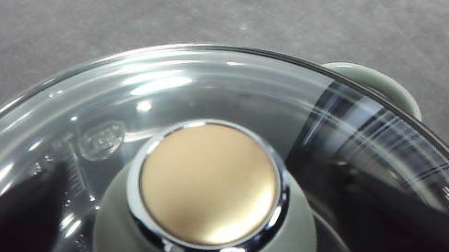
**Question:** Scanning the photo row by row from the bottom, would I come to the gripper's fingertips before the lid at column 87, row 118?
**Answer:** Yes.

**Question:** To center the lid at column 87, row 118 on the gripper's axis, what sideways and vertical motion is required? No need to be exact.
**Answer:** It's 6 cm left and 2 cm down.

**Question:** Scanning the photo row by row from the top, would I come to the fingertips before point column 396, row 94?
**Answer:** No.

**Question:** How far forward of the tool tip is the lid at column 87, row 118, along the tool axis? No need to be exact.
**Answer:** Still 9 cm.

